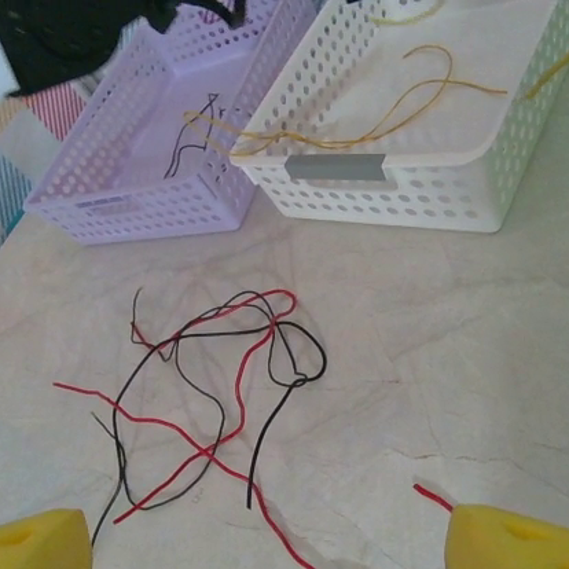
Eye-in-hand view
[request] Pretend the robot grabs the purple basket at pixel 128,193 and brings it to the white basket at pixel 448,172. Does the gripper carry it left or right in the frame? Return JSON.
[reply] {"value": "right"}
[request] So if the arm pushes the gripper 70 centimeters forward, do the fingertips end up past the purple basket at pixel 128,193 or not? Return JSON.
[reply] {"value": true}
[request] what vertical direction in the picture gets the gripper away from the white basket at pixel 448,172, down or up? Return JSON.
[reply] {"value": "down"}
